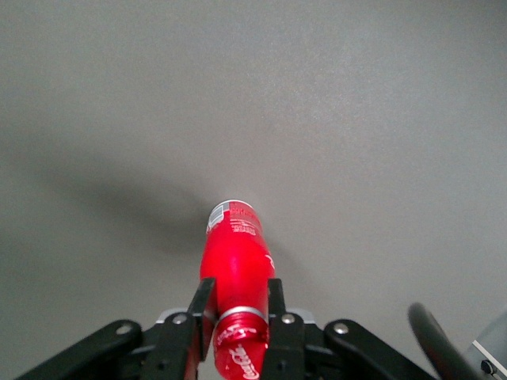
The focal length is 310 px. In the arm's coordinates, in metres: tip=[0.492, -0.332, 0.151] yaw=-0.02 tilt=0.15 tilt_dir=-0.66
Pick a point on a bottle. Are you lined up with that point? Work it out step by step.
Bottle: pixel (234, 253)
Where the gripper would land: (238, 295)
Gap right in the picture: about 0.000 m
Gap up in the picture: about 0.008 m
Picture right, in the arm's axes = (cos(yaw), sin(yaw)) = (cos(-0.02), sin(-0.02)) = (1.000, -0.020)
Picture up, in the arm's axes = (-sin(yaw), cos(yaw)) = (0.020, 1.000)
Move = gap right * picture right + gap up * picture up = 0.000 * (1.000, -0.020) + 0.008 * (0.020, 1.000) = (0.000, 0.008) m
New position = tip + move = (0.492, -0.332) + (0.000, 0.008) = (0.492, -0.324) m
Distance to move = sqrt(0.000^2 + 0.008^2) = 0.008 m
Lined up (within 0.02 m)? 0.008 < 0.02, so yes
